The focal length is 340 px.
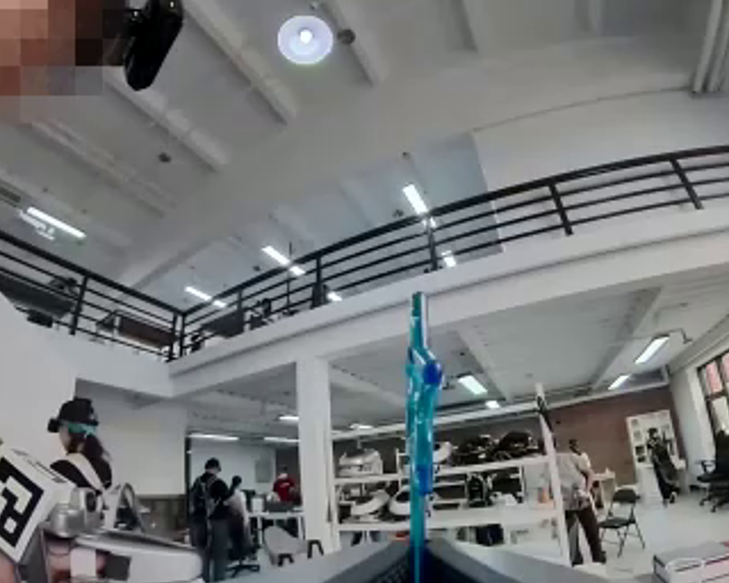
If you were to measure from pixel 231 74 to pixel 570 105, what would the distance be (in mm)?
4445

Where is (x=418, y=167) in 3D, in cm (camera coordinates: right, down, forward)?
(83.4, -205.6, 564.4)

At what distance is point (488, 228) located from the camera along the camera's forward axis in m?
3.216

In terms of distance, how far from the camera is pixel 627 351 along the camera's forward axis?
3.968 meters

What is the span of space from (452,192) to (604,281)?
4.141m

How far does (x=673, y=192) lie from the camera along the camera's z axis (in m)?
2.518

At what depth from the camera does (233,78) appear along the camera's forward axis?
15.504 ft

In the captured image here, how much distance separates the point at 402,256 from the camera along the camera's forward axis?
11.689 feet

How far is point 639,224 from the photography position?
230.3cm

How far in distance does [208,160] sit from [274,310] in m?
3.046

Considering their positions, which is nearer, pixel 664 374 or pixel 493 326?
pixel 493 326

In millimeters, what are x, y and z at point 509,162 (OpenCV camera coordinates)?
(1572, -1509, 3686)

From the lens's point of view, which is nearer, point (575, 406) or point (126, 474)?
point (126, 474)

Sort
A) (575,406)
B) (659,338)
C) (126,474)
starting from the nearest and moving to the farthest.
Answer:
1. (659,338)
2. (126,474)
3. (575,406)

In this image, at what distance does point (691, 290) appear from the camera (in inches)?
111.78

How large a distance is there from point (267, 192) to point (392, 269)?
2675 millimetres

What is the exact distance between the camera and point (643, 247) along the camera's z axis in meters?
2.271

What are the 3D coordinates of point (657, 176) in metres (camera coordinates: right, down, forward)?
(2.706, -1.266, 2.629)

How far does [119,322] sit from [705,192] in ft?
23.324

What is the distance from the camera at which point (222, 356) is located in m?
4.021

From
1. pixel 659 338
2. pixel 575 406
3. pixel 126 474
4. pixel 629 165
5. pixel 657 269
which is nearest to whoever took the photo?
pixel 657 269

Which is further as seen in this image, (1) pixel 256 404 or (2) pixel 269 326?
(1) pixel 256 404

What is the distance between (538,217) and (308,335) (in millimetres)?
2546
